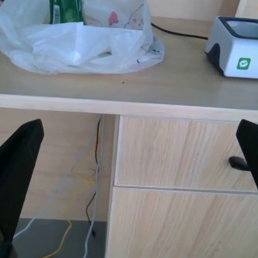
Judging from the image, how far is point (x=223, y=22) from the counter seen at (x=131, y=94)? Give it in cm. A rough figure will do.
21 centimetres
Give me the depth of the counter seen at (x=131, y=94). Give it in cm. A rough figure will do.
32 centimetres
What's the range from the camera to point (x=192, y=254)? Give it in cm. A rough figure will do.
50 centimetres
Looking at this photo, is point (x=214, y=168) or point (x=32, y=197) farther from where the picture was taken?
point (x=32, y=197)
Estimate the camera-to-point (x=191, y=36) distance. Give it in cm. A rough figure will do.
56 centimetres
